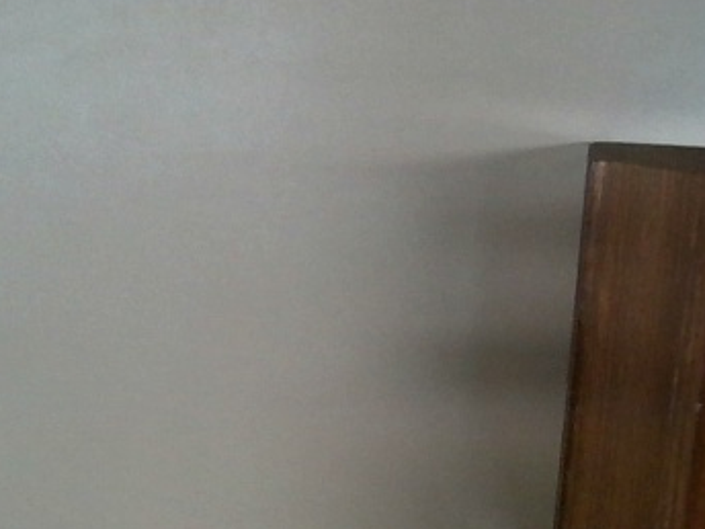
lens-to-spot at pixel (130, 392) distance ... 57 centimetres.
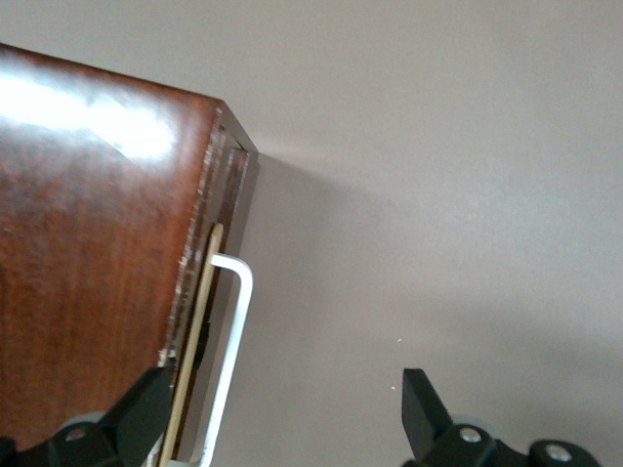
lens-to-spot at pixel (332, 46) distance ... 42 centimetres.
